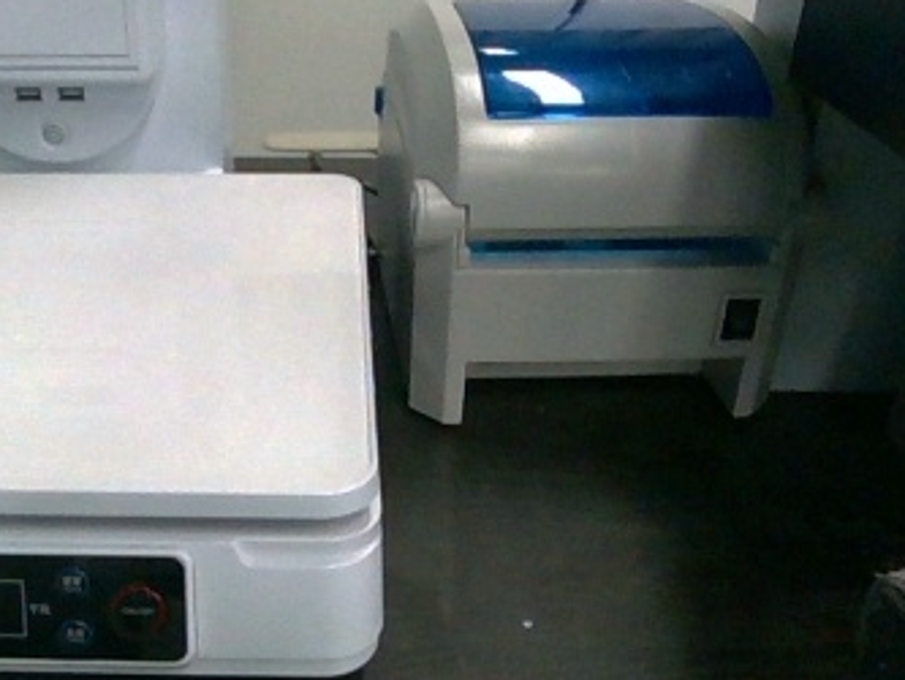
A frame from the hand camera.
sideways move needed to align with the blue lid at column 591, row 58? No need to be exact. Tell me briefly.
Just about 0.11m to the right.
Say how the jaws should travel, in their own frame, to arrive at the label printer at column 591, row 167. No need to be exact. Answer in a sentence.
It's 0.11m to the right, 0.08m down and 0.38m forward in the gripper's frame.
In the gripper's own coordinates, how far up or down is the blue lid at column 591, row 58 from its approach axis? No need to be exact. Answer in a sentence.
The up/down offset of the blue lid at column 591, row 58 from the tool axis, in gripper coordinates, is 0.05m down.
